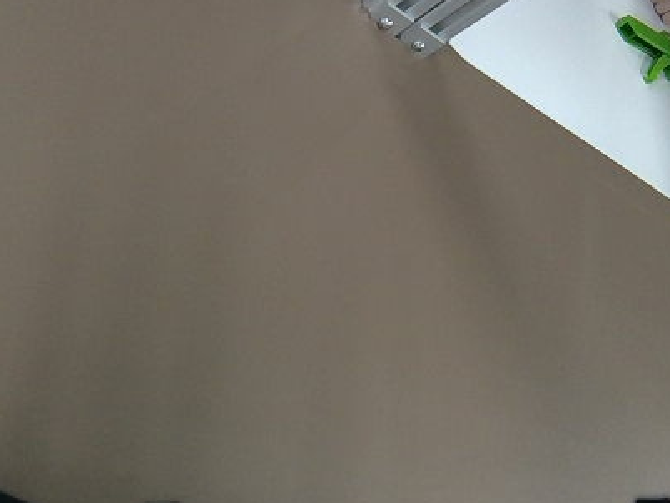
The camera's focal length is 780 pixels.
Operator: Estimate the distance from the camera to point column 206, row 460. Round it.
Robot: 14 inches.
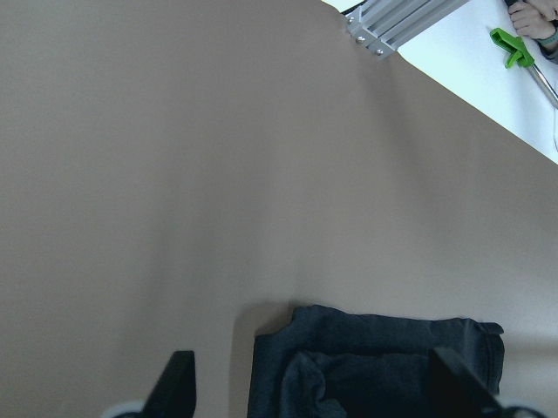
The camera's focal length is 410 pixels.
Operator: Estimate the distance from the camera to point column 193, row 88. Round it.
Robot: 14 inches.
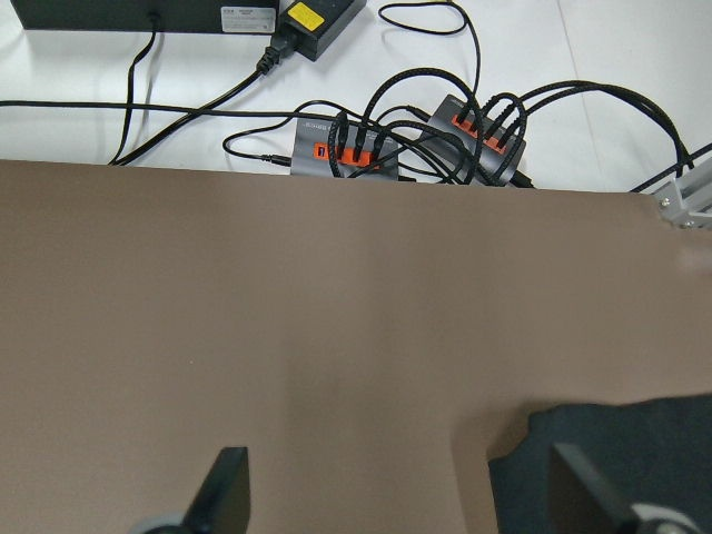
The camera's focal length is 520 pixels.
Operator: Estimate the distance from the camera to point column 465, row 354. Round it.
Robot: 14 inches.
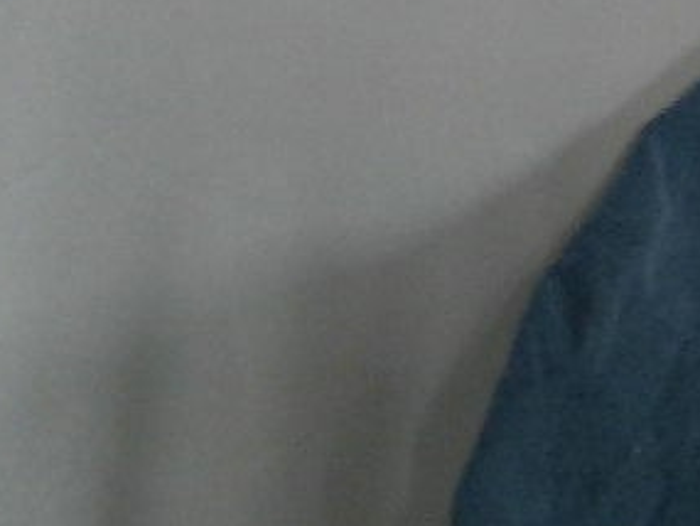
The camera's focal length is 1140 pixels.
Operator: Estimate the distance from the camera to point column 632, row 310. Round it.
Robot: 7 inches.
